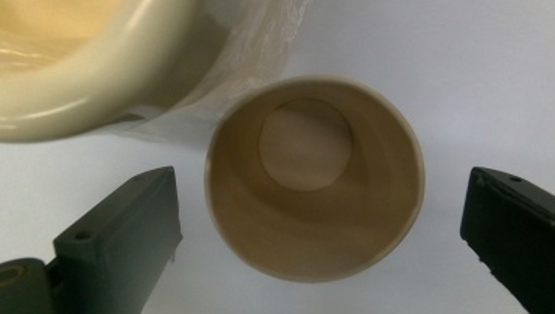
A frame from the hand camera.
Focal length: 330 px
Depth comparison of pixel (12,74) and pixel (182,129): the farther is pixel (182,129).
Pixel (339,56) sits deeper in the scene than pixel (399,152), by 5.6 centimetres.
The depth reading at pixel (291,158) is 18.5 centimetres.
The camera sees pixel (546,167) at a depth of 18.3 centimetres.
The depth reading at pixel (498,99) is 17.7 centimetres.
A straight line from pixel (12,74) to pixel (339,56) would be 15.4 centimetres long.
